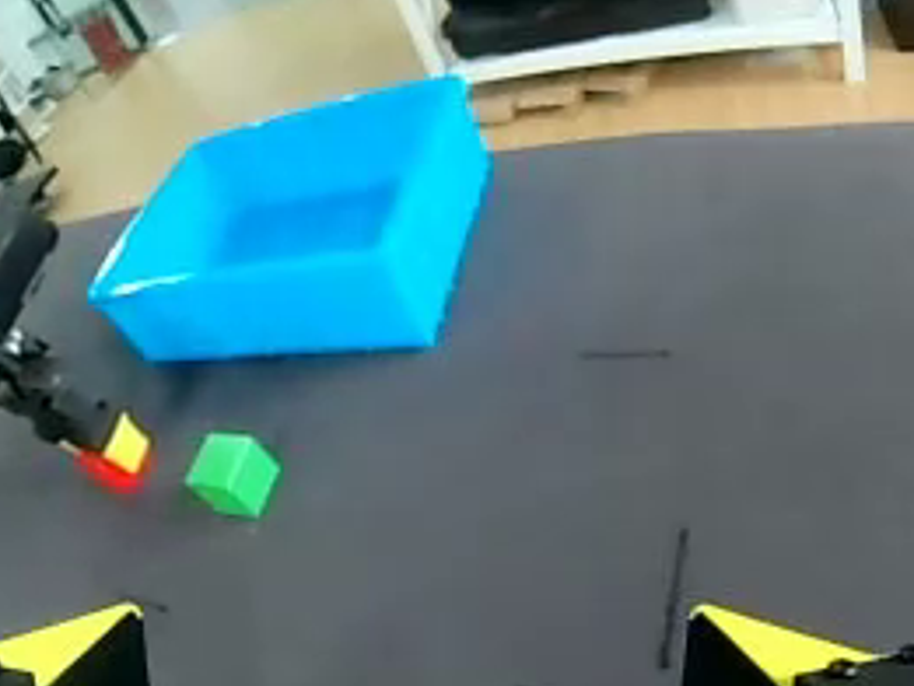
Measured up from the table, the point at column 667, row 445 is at 0 millimetres.
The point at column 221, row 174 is 49 millimetres above the table.
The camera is 265 millimetres above the table.
